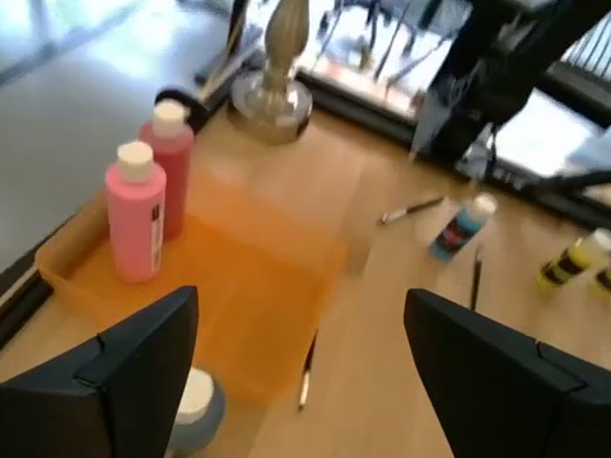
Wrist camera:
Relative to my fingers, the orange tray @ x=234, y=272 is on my left.
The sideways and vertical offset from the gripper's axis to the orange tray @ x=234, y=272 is 4.2 centimetres left and 14.7 centimetres down.
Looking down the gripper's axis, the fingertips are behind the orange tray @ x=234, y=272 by 32.9 centimetres.
